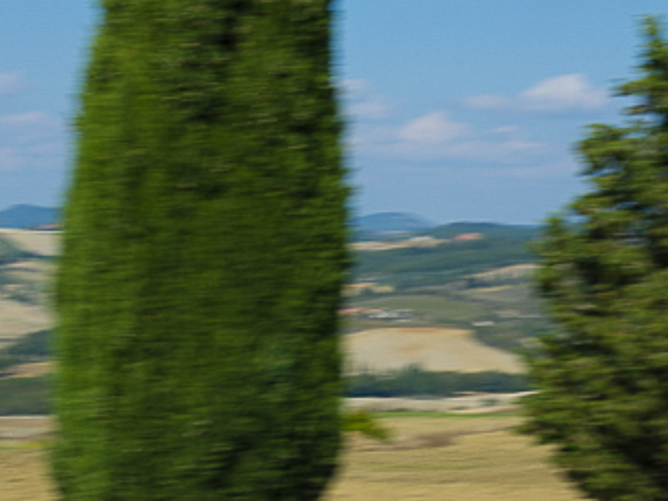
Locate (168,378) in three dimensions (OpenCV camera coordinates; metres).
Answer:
(-1.74, 1.34, 12.10)

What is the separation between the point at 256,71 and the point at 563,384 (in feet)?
15.7

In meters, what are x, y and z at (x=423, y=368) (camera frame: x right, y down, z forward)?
(4.63, 6.12, 61.14)

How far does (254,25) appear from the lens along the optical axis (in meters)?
12.5

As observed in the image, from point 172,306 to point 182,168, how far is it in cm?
145

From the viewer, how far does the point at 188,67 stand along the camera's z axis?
480 inches

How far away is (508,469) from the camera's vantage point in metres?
33.5

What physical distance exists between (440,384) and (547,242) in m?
45.2

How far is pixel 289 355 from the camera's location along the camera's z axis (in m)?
12.4

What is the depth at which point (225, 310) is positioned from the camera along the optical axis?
12.2 meters

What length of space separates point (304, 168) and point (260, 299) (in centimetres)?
149

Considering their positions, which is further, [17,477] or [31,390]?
[31,390]

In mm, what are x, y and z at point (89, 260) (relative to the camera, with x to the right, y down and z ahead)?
(-2594, 107, 12238)

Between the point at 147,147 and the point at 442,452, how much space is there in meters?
27.4

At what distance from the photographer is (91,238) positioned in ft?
40.2

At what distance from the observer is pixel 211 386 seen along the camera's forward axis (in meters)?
12.1

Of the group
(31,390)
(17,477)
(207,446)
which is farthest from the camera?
(31,390)

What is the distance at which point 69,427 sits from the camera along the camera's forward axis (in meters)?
12.4

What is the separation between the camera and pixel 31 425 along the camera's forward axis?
45830 mm

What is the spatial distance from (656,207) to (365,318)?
61.9m

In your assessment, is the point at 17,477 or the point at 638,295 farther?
the point at 17,477

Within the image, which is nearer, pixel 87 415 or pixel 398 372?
pixel 87 415

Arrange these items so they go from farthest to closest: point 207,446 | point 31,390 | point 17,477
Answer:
point 31,390, point 17,477, point 207,446
